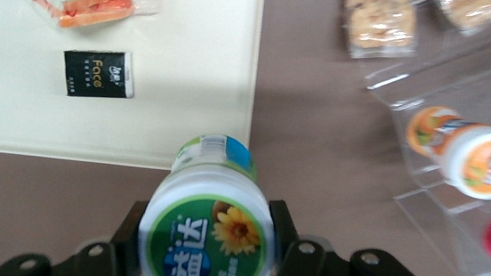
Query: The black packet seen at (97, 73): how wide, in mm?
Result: 52 millimeters.
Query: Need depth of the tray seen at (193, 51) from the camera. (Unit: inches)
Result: 16.3 inches.
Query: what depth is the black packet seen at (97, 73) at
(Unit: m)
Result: 0.395 meters.
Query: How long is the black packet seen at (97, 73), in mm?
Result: 74 millimeters.
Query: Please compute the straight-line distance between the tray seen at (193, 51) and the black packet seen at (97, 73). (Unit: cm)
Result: 11.4 centimeters.
